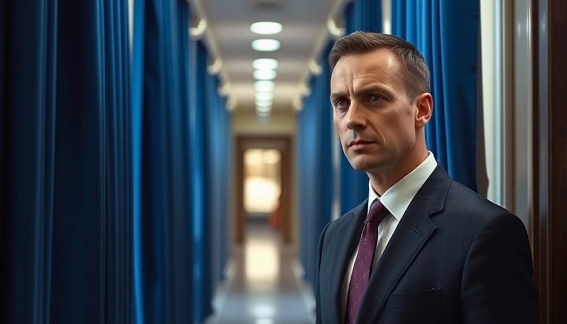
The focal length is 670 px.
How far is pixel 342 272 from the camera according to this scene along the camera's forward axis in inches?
61.6

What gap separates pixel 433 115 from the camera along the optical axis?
8.09 ft

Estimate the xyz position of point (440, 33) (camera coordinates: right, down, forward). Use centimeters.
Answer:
(54, -44, 229)

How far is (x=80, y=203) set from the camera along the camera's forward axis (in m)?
2.04

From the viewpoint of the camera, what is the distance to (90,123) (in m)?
2.03

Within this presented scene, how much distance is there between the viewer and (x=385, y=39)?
1.50 m

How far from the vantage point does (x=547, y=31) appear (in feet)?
5.67

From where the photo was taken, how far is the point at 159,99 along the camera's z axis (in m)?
3.59

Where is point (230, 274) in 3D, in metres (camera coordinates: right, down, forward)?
(-0.82, 1.73, 10.35)

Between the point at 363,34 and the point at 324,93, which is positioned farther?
the point at 324,93

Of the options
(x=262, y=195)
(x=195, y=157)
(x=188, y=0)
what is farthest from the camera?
(x=262, y=195)

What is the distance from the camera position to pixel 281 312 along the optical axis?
7219 millimetres

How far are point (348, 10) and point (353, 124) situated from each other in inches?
148

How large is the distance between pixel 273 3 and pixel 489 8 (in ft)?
11.4

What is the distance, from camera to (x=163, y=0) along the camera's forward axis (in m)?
3.77

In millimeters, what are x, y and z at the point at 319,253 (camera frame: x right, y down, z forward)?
(96, 245, 1805)

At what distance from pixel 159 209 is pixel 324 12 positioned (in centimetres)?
292

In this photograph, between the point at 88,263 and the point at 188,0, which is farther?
the point at 188,0

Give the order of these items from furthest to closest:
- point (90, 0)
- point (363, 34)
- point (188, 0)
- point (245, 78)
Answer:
1. point (245, 78)
2. point (188, 0)
3. point (90, 0)
4. point (363, 34)

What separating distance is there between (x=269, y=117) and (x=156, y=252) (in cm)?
1085

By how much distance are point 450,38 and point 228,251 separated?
363 inches

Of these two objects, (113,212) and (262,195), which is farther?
(262,195)

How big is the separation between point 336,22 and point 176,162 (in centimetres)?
224
